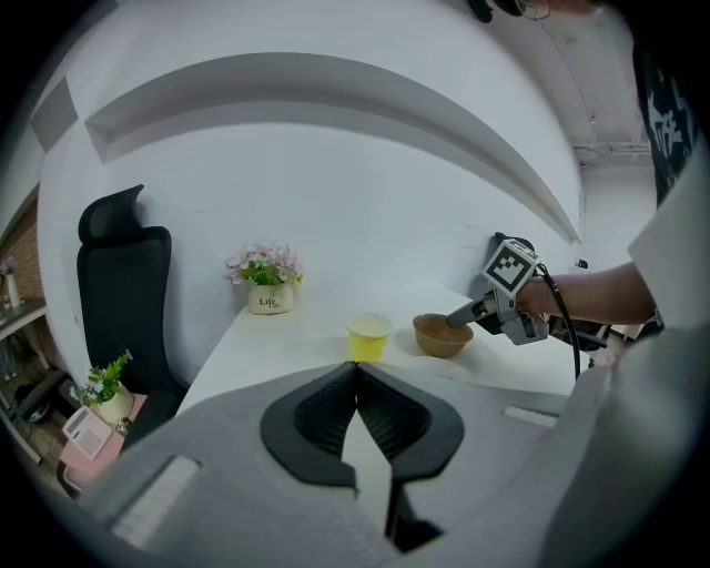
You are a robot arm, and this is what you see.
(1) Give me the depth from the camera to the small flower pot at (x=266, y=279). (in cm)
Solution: About 38.3cm
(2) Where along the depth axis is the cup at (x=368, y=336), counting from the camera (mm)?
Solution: About 222mm
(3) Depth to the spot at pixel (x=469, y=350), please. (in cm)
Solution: About 28.8cm
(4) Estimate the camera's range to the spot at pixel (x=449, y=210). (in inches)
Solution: About 24.7in
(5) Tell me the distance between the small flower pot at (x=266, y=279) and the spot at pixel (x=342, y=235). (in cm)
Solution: About 27.2cm
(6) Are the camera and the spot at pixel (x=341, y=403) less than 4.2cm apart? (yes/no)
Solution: No
